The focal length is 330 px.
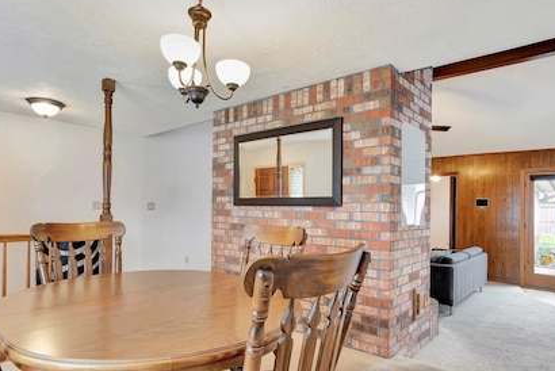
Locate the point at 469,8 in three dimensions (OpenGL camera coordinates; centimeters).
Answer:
(110, 100, -193)

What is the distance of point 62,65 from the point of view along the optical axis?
2956mm

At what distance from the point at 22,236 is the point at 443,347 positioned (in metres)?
3.83

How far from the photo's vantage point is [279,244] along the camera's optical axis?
6.66ft

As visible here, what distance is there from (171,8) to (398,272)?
2461 mm

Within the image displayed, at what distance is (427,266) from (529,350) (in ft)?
4.25

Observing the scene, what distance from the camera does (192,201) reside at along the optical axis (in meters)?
5.68

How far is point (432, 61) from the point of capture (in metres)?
2.61

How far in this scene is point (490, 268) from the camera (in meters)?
6.12

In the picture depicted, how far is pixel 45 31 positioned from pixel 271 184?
210 centimetres

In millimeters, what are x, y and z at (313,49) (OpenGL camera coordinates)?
(271, 977, -2485)

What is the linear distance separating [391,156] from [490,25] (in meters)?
1.03

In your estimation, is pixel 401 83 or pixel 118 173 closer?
pixel 401 83

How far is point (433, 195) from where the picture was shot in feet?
23.2

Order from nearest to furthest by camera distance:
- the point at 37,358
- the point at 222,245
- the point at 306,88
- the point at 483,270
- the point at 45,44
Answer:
1. the point at 37,358
2. the point at 45,44
3. the point at 306,88
4. the point at 222,245
5. the point at 483,270

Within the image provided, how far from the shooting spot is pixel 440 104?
4.23 metres

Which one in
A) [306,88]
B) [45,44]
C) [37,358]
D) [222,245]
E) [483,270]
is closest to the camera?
[37,358]

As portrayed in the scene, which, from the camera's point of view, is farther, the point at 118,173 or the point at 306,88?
the point at 118,173

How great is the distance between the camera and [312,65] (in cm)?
275

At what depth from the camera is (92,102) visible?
400 cm

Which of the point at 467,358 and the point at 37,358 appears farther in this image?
the point at 467,358

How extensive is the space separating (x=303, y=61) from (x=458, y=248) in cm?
568

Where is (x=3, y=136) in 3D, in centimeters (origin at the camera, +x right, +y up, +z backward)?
(-348, 61, -445)
